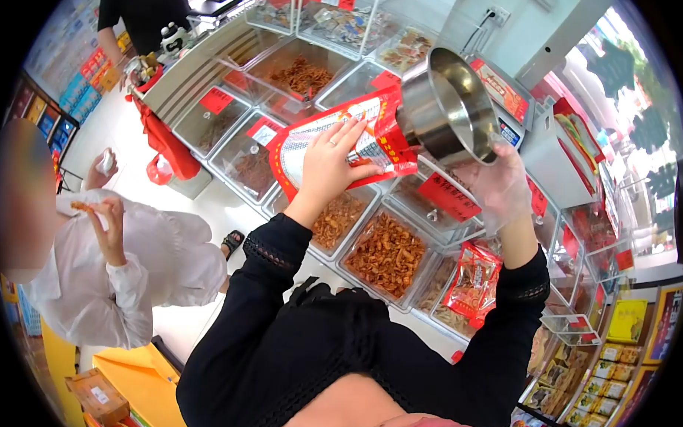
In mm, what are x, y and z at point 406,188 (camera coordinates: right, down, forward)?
(235, -91, 810)

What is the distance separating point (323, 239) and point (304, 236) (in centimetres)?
49.3

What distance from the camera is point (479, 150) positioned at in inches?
11.07

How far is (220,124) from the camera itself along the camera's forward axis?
3.163 feet

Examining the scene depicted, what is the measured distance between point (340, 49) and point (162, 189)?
1144 millimetres

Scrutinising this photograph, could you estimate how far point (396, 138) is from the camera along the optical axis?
28.3cm

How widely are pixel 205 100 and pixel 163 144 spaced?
292mm

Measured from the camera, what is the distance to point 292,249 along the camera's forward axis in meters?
0.34

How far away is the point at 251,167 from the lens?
2.976 feet

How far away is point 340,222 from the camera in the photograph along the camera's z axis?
0.89m

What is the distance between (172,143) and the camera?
790 mm

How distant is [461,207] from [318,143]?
1.347 ft

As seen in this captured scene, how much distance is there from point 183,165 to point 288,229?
3.185 feet

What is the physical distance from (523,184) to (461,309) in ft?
1.88

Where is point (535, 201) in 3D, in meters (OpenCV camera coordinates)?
(0.679, -0.040, 0.587)

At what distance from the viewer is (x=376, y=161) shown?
1.078 ft

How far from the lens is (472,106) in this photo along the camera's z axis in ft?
0.88

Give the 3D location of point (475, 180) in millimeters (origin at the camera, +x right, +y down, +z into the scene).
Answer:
(187, -46, 278)
